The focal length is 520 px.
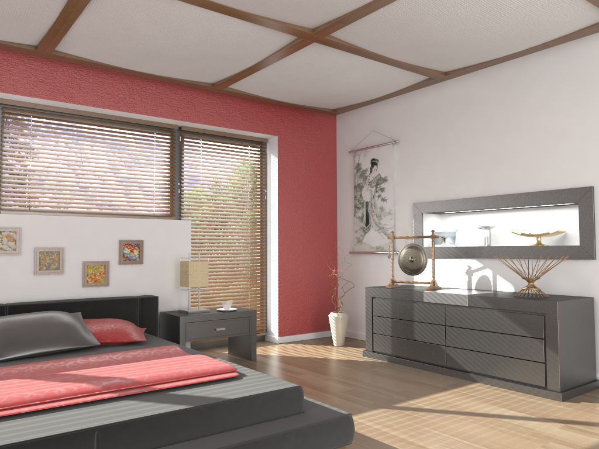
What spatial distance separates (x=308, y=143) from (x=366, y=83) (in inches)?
51.8

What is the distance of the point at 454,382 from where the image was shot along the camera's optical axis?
3.66 metres

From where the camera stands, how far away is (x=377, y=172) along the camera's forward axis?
5.25 m

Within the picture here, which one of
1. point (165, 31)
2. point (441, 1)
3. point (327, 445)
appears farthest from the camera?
point (165, 31)

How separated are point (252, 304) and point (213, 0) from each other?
10.2ft

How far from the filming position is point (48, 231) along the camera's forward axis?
388 centimetres

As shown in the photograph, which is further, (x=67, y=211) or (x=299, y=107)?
(x=299, y=107)

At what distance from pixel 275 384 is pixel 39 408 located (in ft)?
3.23

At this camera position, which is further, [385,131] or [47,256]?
[385,131]

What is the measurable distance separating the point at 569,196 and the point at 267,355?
2.75 m

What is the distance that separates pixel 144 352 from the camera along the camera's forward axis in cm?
299

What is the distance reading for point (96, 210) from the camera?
442 cm

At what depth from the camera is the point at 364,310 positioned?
17.6 ft

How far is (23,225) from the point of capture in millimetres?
3778

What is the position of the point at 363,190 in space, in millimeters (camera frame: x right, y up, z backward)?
(668, 351, -5409)

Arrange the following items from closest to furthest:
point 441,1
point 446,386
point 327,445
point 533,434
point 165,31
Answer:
point 327,445
point 533,434
point 441,1
point 165,31
point 446,386

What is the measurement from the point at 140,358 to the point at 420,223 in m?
2.87

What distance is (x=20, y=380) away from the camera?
230 centimetres

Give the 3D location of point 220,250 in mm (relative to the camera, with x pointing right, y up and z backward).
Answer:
(-765, -253, -5045)

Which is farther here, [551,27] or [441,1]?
[551,27]

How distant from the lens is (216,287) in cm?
509

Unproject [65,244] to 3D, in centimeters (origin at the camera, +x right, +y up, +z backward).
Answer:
(-178, -15, -395)

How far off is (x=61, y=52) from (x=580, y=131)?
12.4 ft
